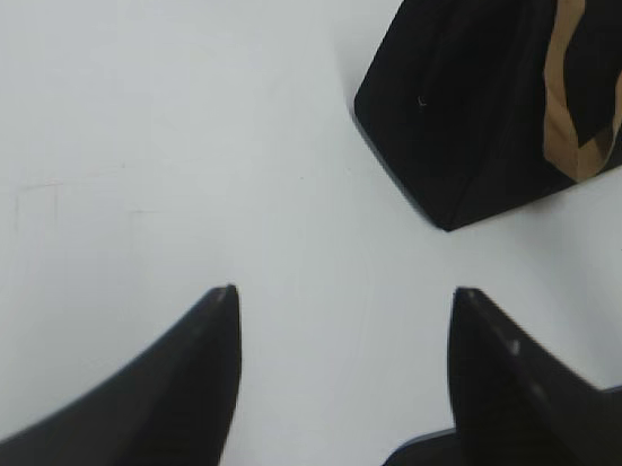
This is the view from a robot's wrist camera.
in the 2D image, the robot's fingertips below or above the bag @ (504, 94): Below
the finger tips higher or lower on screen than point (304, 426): Higher
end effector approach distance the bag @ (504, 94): 24.7 centimetres
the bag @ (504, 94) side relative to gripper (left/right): Right
